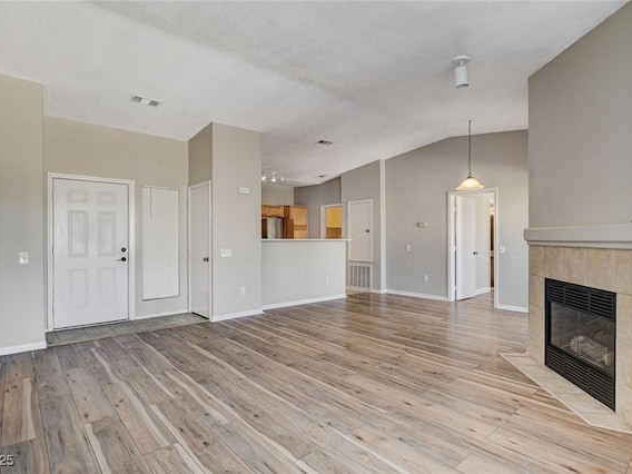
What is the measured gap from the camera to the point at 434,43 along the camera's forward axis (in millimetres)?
3341

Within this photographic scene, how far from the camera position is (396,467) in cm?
191

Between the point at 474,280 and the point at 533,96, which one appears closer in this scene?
the point at 533,96

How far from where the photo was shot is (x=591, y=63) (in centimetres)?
296

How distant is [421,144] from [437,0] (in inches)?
175

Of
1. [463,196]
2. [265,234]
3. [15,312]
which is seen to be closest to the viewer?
[15,312]

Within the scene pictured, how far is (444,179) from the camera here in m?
6.92

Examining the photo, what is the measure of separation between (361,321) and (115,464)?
3774 millimetres

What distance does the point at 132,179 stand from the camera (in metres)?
5.19

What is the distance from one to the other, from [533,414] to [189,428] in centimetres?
231

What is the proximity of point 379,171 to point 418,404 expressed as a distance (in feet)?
19.1

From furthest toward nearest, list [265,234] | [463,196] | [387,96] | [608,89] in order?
[265,234]
[463,196]
[387,96]
[608,89]

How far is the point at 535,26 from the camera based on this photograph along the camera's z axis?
9.95 ft

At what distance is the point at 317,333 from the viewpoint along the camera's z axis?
181 inches

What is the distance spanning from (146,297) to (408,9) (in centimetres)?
489

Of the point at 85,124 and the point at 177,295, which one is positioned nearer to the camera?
the point at 85,124

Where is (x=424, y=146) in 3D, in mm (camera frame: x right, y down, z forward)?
(2125, -1780, 7169)

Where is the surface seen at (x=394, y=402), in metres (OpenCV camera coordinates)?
(0.57, 1.21, 2.68)

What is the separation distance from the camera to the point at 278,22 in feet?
9.91

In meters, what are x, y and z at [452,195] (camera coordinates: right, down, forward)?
(2.54, -0.78, 6.84)

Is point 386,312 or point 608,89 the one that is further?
point 386,312

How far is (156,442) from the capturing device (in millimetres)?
2135

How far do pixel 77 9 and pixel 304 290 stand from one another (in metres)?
5.02
